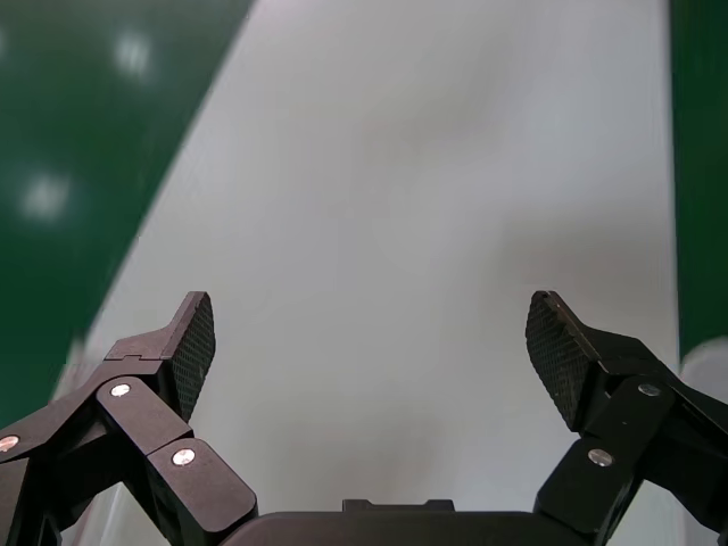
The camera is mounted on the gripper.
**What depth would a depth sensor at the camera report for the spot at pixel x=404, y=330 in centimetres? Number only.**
44

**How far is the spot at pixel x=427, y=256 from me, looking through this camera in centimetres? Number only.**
47

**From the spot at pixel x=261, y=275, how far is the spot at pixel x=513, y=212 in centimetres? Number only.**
25

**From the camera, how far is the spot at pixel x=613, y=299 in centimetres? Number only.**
47

